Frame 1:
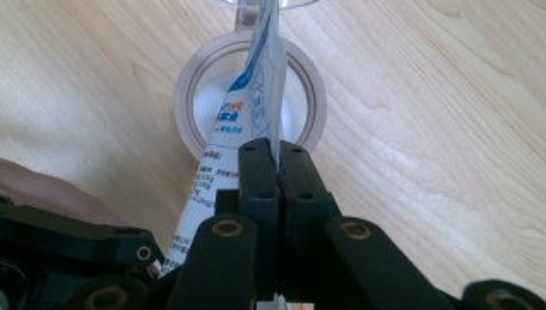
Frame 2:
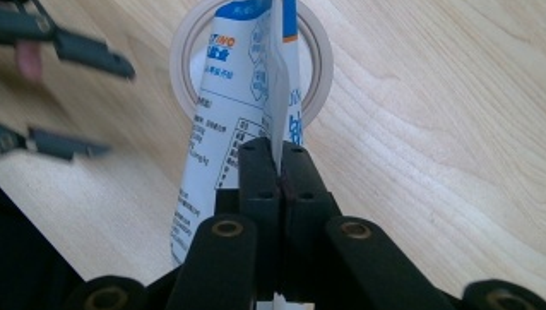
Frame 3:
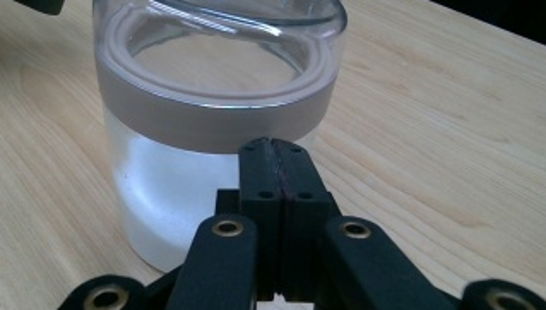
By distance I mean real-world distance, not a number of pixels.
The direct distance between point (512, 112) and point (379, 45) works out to 0.125 metres.
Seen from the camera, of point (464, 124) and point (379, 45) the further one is point (379, 45).
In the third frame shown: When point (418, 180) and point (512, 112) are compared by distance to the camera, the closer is point (418, 180).
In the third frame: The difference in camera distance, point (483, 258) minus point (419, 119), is -0.086 metres.
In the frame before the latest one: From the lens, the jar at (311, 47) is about 0.183 metres away.
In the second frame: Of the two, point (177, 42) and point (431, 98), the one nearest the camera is point (177, 42).
